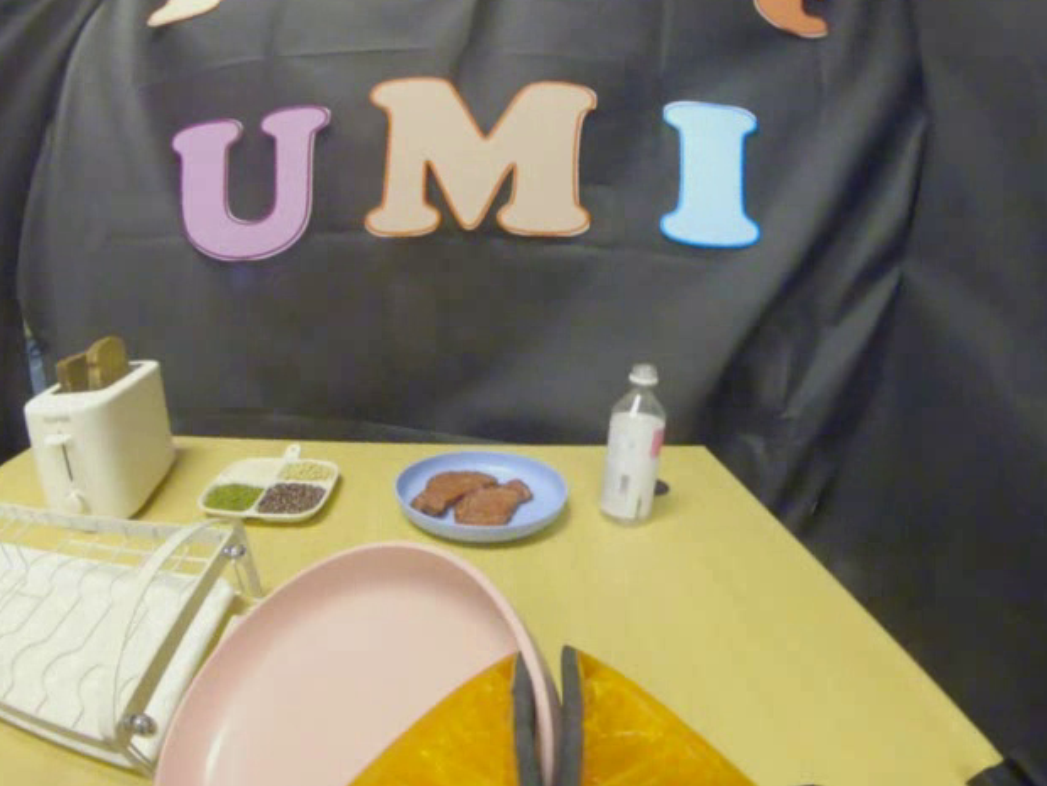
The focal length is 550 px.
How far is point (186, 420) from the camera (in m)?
0.879
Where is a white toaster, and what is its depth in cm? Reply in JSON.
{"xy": [97, 431], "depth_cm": 46.1}
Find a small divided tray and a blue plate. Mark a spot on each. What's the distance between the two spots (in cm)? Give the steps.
Small divided tray: at (269, 491), depth ≈ 62.6 cm
Blue plate: at (502, 465), depth ≈ 72.9 cm
Offset in the image plane ≈ 28.9 cm
Depth offset = 72.9 − 62.6 = 10.3 cm
Distance = √(offset in the image plane² + depth offset²) = √(28.9² + 10.3²) = 30.7 cm
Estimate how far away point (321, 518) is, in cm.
61.6
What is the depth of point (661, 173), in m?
0.794
